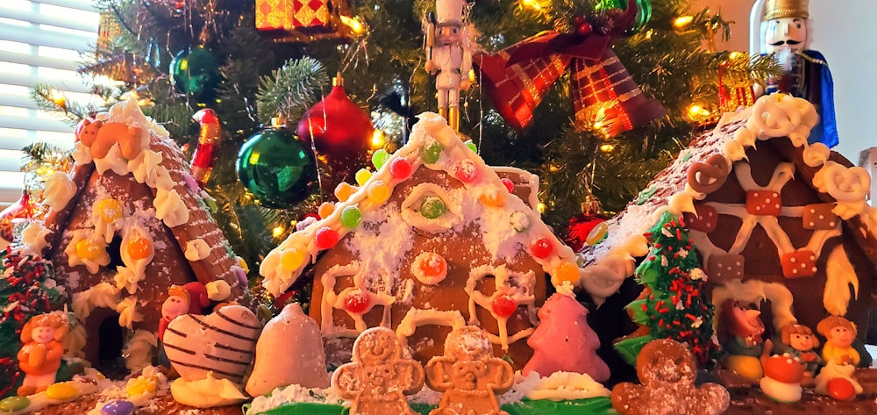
1. What's the z-distance of the gingerbread house at <428, 253> from the camera? Answer in a sentence.
Looking through the camera, the gingerbread house at <428, 253> is about 43.2 cm away.
2. Can you tell if the green ornament ball at <277, 168> is more than 40 cm away from the camera? Answer yes or no.
yes
3. dist the spot at pixel <238, 320> to the christmas tree at <671, 296>? Answer in a sentence.
As the crow flies, the spot at pixel <238, 320> to the christmas tree at <671, 296> is 25.5 cm.
